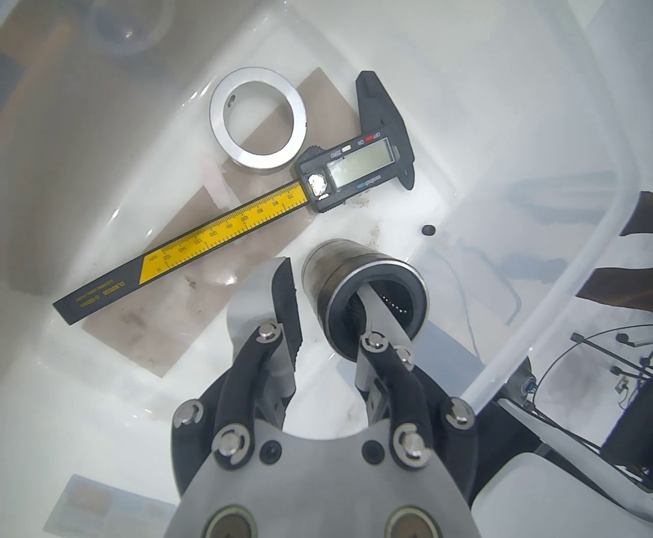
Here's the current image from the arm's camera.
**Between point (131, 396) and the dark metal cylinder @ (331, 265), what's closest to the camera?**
the dark metal cylinder @ (331, 265)

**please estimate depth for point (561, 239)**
0.108 meters

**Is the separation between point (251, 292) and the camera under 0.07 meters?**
nope

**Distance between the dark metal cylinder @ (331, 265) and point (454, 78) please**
0.159 meters

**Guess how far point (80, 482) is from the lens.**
0.113 meters

